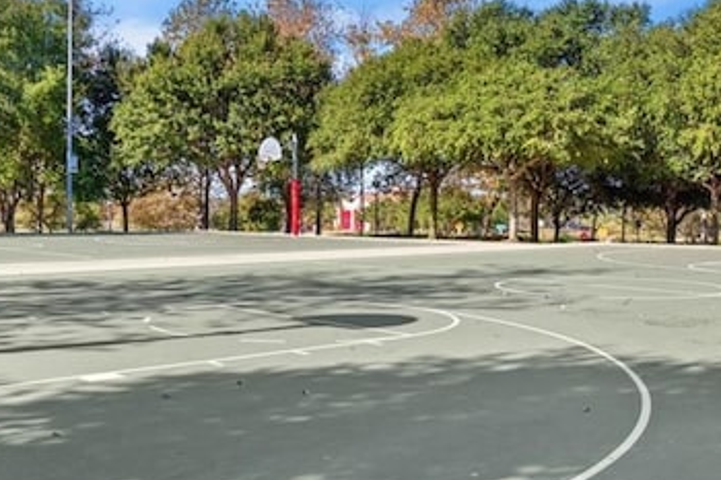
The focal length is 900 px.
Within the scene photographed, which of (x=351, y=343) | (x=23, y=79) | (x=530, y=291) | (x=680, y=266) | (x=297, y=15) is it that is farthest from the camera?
(x=297, y=15)

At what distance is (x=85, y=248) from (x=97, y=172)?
55.2 ft

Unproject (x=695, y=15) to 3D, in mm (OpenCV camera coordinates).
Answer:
(13946, -9376, 37501)

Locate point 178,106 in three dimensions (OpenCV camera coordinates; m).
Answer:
(-7.68, -5.64, 37.49)

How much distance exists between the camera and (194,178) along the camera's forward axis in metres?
44.4

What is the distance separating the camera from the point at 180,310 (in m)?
11.4

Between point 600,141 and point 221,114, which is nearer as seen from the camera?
point 600,141

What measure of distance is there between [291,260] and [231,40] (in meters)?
21.5

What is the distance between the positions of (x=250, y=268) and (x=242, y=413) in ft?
40.8

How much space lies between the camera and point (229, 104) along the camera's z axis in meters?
37.8

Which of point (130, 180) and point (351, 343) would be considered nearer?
point (351, 343)

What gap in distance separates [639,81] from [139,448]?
109 ft

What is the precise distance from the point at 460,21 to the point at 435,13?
14.0 ft

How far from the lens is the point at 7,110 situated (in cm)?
3576

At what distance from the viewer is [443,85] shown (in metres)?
34.2

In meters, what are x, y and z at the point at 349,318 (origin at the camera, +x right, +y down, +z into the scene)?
(-0.14, 0.93, 10.80)

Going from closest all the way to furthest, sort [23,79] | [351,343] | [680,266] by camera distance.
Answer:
[351,343] < [680,266] < [23,79]

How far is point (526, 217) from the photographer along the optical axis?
156ft

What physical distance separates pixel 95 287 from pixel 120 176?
2951 cm

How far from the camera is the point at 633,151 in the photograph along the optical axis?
112ft

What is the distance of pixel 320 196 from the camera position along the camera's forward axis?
138 ft

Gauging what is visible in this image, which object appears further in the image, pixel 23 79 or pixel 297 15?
pixel 297 15

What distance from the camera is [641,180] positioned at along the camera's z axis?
37410 mm
